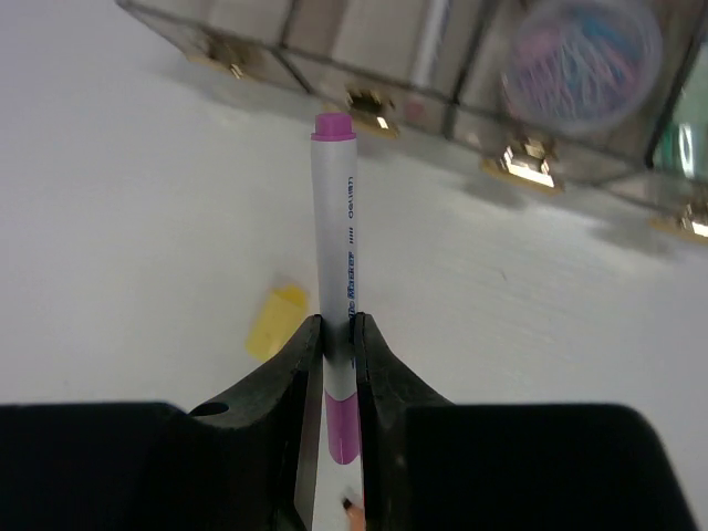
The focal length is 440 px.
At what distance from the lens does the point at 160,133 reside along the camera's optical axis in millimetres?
266

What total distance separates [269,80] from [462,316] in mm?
169

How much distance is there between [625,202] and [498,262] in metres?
0.07

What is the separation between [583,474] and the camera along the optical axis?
0.03 m

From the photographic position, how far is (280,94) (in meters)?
0.25

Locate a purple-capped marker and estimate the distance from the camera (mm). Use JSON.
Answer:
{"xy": [335, 221], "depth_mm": 130}

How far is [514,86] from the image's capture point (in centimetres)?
19.1

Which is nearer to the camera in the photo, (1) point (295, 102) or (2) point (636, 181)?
(2) point (636, 181)

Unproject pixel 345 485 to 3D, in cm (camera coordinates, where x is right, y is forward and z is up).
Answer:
(-0.6, 26.0, -12.9)

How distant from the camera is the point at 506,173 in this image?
203 mm

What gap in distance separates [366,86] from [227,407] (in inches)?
6.28

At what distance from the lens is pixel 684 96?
17.7 cm

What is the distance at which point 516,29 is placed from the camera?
0.19 m

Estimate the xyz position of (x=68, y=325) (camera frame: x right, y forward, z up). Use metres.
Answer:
(-0.188, 0.283, -0.037)

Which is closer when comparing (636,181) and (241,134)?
(636,181)

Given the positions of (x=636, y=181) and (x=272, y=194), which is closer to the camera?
(x=636, y=181)

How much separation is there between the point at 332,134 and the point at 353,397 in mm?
87

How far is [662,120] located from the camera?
0.18m
